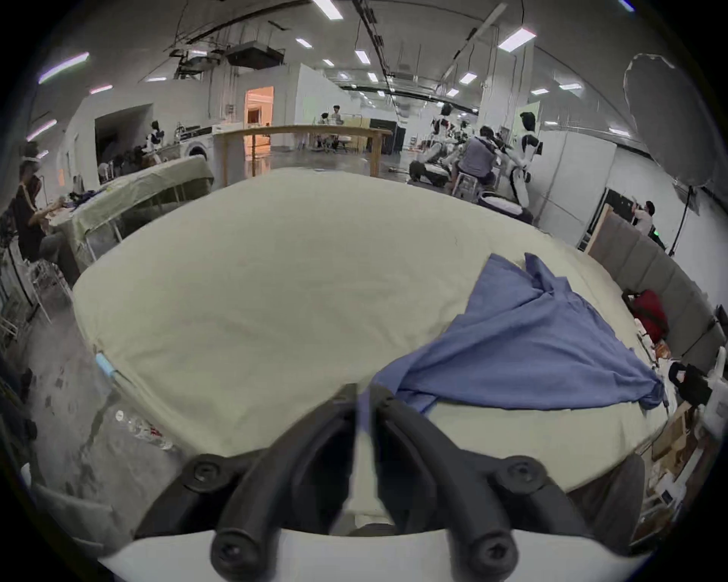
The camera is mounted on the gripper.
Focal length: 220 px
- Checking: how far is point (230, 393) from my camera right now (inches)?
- 6.3 inches
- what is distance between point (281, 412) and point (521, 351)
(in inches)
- 10.1 inches
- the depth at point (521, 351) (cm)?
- 19.9 centimetres
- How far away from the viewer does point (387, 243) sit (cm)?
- 42.8 centimetres
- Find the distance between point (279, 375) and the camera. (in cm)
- 18.5 centimetres
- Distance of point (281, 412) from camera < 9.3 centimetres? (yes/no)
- no
